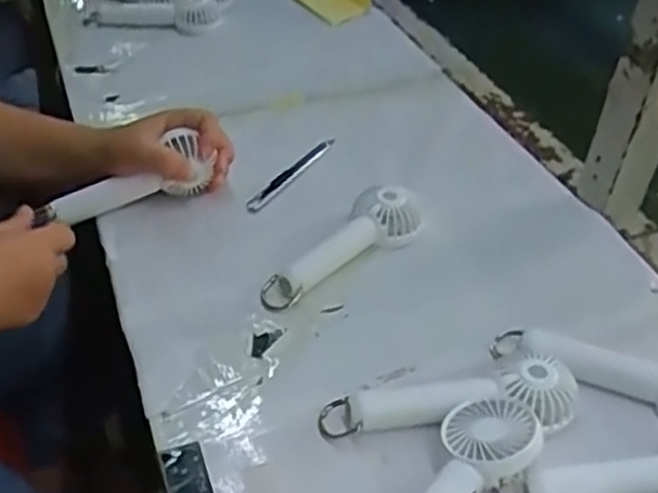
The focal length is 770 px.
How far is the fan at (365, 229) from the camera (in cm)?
61.0
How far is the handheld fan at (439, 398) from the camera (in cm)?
49.0
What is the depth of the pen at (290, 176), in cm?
70.9
